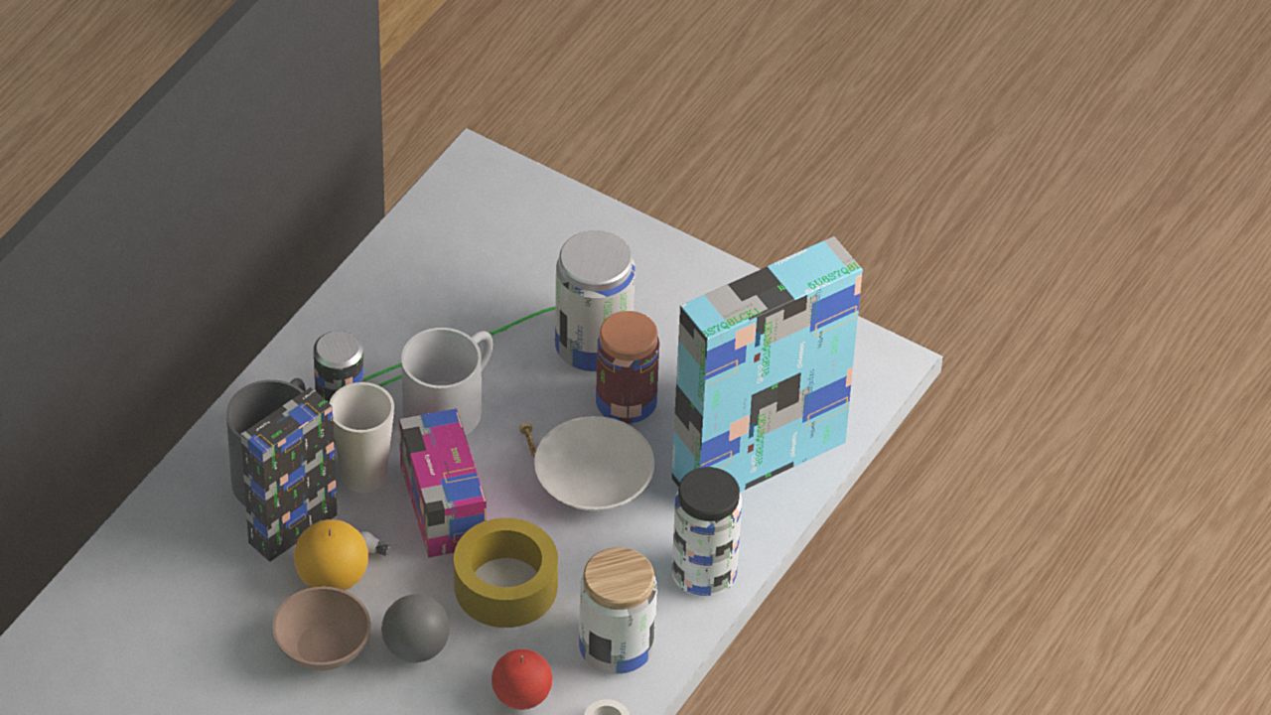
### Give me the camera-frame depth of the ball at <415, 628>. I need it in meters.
4.50

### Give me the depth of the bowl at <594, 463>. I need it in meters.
4.72

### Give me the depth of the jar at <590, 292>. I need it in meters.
4.71

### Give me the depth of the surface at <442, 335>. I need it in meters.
4.73

